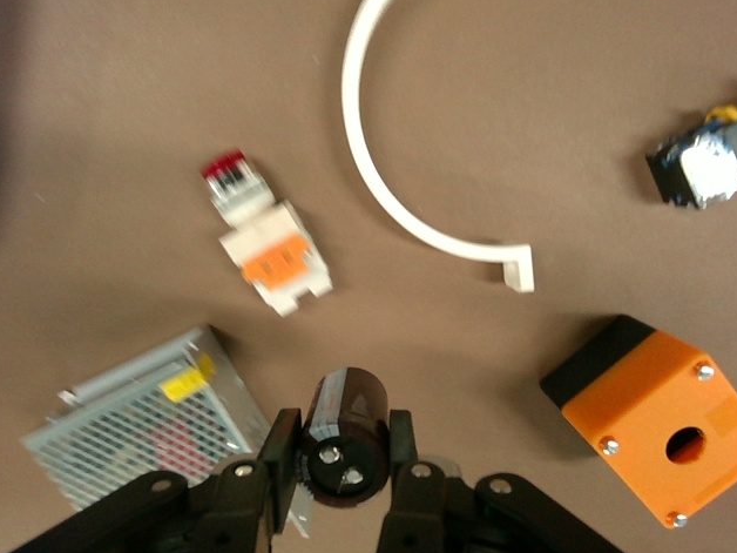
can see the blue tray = nope
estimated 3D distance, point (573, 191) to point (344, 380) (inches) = 6.9
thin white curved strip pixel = (384, 195)
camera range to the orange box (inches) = 8.8
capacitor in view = yep
